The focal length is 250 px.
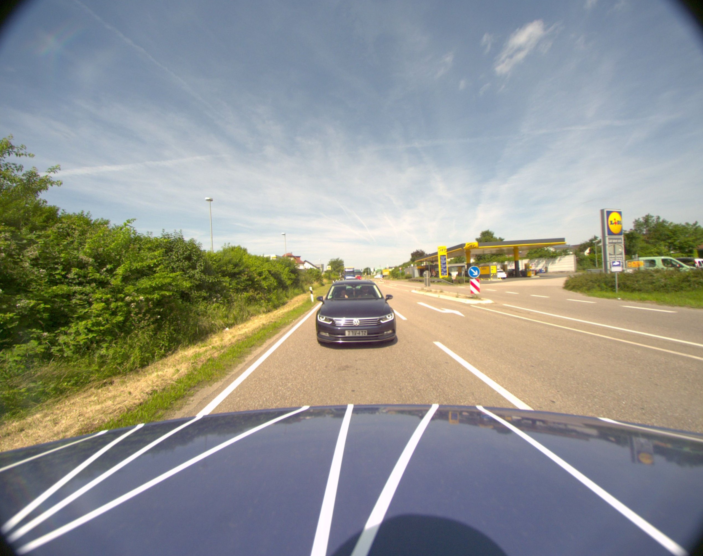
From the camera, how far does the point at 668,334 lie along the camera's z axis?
20.5 feet

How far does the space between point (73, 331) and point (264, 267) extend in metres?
13.4

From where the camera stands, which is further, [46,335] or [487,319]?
[487,319]

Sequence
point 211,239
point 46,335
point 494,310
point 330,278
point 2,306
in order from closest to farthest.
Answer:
point 2,306
point 46,335
point 494,310
point 211,239
point 330,278

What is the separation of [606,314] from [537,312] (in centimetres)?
213

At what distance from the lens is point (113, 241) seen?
303 inches

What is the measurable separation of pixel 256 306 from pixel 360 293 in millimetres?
8539

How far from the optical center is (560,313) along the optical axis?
32.2 ft

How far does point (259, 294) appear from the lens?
15.3m

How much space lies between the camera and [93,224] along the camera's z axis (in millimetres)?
7863

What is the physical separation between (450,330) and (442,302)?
6709 mm

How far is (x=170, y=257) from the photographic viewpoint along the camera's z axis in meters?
9.90

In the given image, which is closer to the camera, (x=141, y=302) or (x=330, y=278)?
(x=141, y=302)

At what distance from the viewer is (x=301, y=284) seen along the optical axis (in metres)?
30.1

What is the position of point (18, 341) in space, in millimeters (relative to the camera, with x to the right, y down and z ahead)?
(-6434, 1213, 4807)

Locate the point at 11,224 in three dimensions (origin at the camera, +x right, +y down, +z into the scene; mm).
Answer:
(-8146, -1278, 5993)

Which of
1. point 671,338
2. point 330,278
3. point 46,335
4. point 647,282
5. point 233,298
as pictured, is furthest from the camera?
point 330,278

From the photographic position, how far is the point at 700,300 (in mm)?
10972

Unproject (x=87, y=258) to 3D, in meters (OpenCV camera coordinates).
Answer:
(-6.53, -0.47, 6.18)

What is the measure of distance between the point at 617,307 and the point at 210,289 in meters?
17.7

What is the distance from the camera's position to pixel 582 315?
30.0 ft

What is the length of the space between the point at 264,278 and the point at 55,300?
9.91m

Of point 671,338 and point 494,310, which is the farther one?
point 494,310
